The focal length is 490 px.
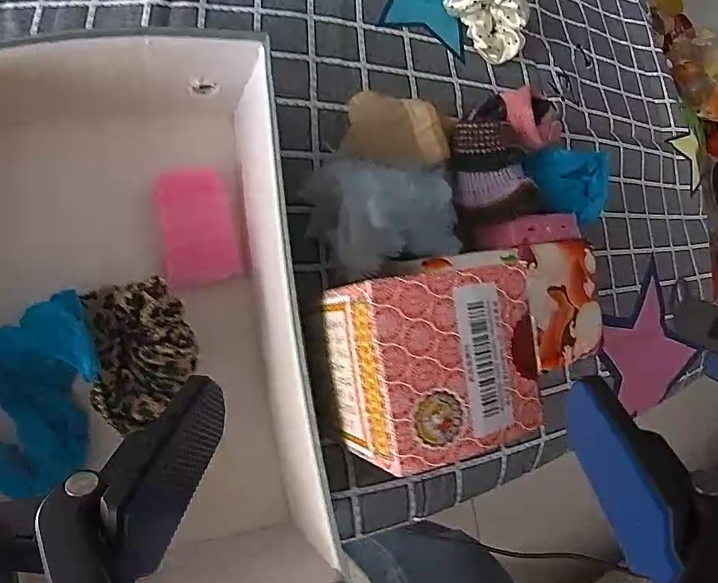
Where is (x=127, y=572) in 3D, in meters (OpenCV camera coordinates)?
(-0.043, 0.052, 0.071)

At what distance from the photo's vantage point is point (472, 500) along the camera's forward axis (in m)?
1.006

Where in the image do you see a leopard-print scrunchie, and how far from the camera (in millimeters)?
[138,354], 229 millimeters

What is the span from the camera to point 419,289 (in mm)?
186

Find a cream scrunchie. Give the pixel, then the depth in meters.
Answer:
[489, 15], 0.382 meters

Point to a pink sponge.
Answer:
(194, 222)

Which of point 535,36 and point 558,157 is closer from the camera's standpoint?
point 558,157

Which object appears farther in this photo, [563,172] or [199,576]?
[563,172]

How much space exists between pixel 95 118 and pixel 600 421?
0.305m

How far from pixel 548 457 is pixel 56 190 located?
0.432m

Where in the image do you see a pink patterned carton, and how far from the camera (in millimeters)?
(438, 360), 186 millimeters

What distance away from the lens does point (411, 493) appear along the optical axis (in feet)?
1.093

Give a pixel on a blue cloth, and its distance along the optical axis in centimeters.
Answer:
(33, 386), 22.2 centimeters

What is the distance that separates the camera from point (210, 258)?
0.916 feet

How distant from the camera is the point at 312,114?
0.333 metres

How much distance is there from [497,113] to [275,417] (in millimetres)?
276

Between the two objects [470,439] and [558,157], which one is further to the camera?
[558,157]

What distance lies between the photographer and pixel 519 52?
1.368ft

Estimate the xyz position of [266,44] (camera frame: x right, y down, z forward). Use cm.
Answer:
(-4.9, -12.4, 22.2)

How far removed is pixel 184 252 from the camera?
0.899 feet

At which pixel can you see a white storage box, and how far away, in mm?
[87,59], 203 mm

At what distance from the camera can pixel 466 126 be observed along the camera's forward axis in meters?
0.308

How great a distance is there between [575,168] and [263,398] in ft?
0.922
